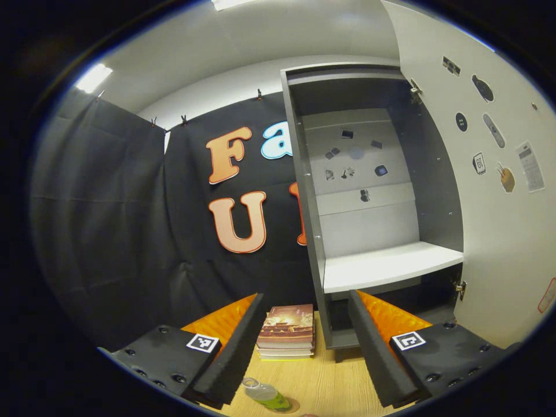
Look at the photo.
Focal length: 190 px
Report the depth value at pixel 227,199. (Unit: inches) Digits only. 34.7
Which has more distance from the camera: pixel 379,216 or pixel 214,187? pixel 214,187
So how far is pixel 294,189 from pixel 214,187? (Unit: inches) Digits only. 16.7
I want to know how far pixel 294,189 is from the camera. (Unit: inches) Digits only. 31.0
